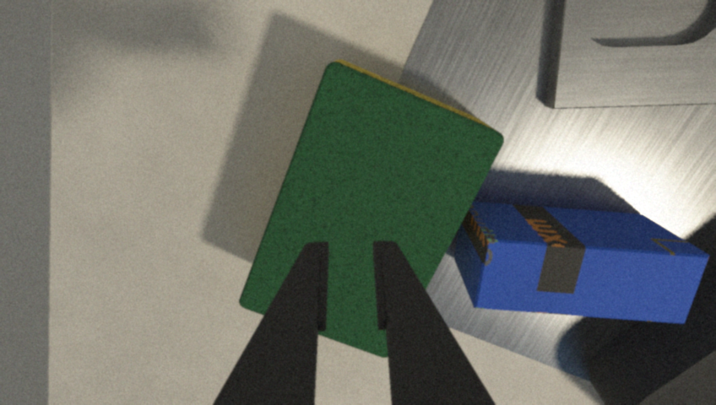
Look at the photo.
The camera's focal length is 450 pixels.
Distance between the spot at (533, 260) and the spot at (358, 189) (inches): 2.8
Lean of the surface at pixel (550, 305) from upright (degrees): 90
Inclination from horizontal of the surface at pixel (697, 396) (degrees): 0
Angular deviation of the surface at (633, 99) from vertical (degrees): 90
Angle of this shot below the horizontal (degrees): 71
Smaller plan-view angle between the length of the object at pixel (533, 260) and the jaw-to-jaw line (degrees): 5
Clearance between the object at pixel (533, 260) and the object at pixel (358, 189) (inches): 0.3
